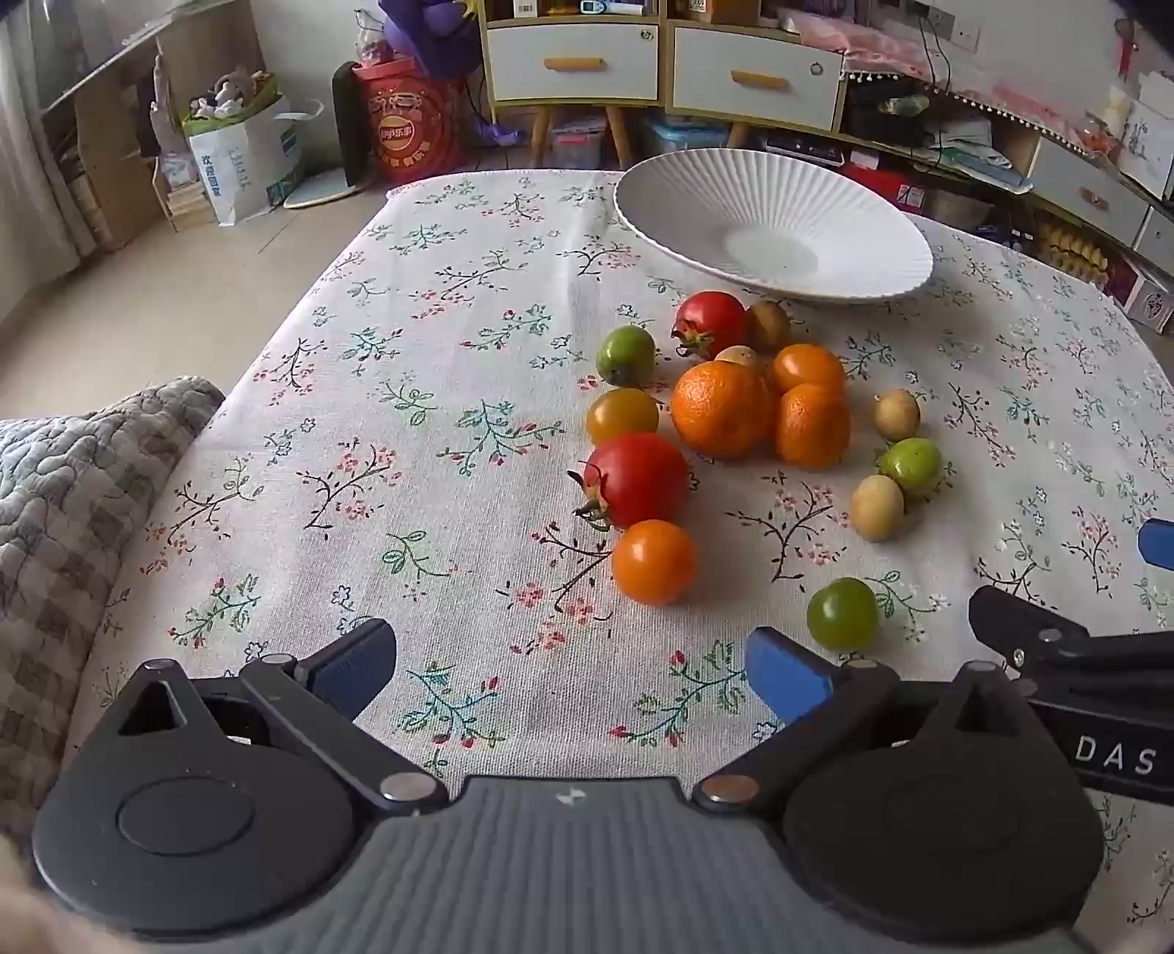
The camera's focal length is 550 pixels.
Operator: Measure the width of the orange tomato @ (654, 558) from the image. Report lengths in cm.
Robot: 2.9
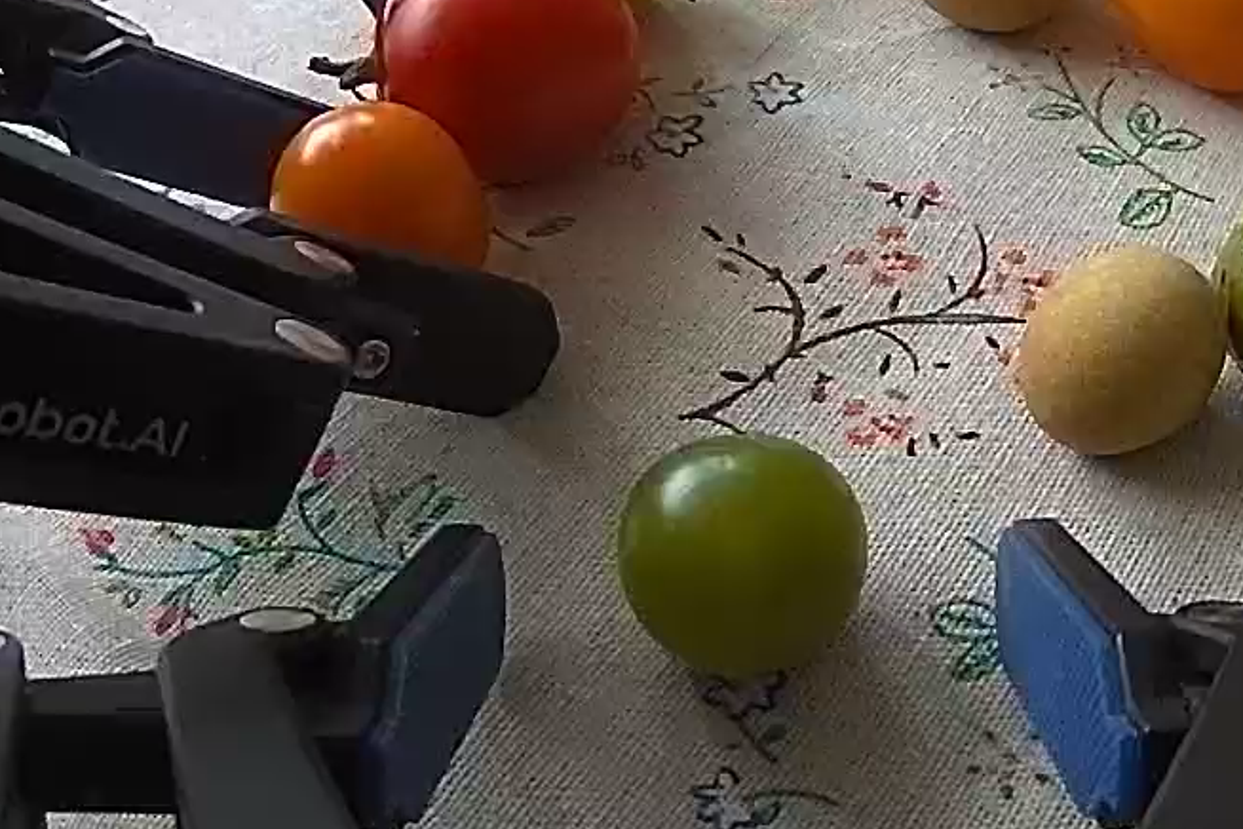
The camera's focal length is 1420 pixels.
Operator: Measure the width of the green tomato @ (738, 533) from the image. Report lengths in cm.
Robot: 2.7
